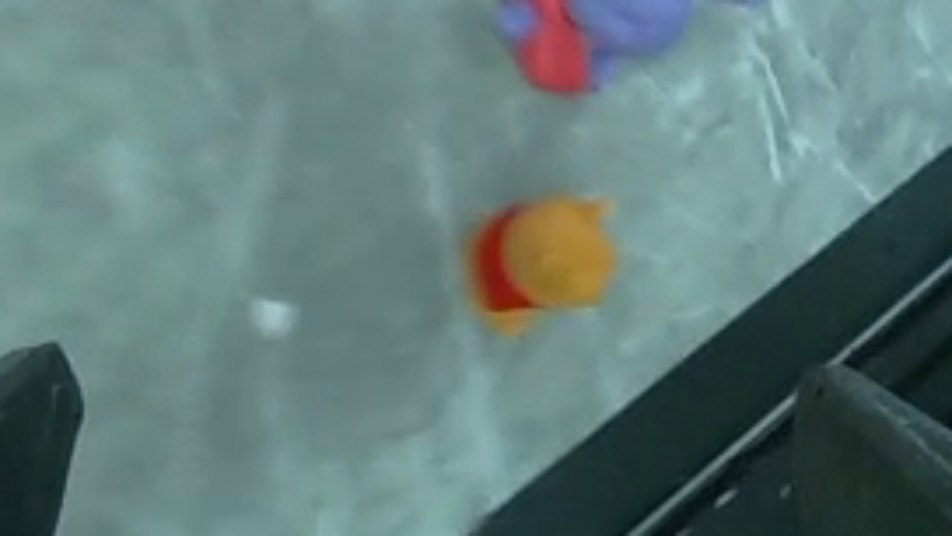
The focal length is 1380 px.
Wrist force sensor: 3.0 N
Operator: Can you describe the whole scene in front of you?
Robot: I'm looking down at a scuffed grey-green surface with an orange and red toy that looks like a bear lying on it. Part of a purple and pinkish-red object shows at the top edge, and there is a small white spot to the left of the bear. A dark edge runs diagonally across the lower right, and the dark tips of my gripper show at the bottom corners.
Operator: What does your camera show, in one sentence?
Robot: It shows a small orange and red bear-like toy on a worn, greyish surface, with a purple and red object partly in view and dark gripper fingers at the edges.
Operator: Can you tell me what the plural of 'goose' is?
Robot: The plural of 'goose' is 'geese'.
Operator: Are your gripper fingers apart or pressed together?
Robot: They are apart.
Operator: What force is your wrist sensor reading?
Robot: My wrist sensor is reading 3.0 N.
